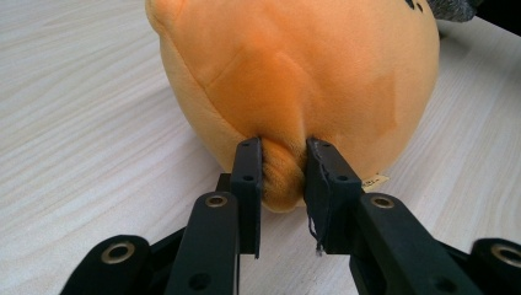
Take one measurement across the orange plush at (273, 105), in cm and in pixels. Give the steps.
Actual span ≈ 10.7 cm
Edge pixels: (181, 105), (424, 105)
Span in pixels = 424 − 181 = 243 px
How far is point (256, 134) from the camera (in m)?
0.097
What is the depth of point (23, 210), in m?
0.140
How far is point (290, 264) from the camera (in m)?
0.144
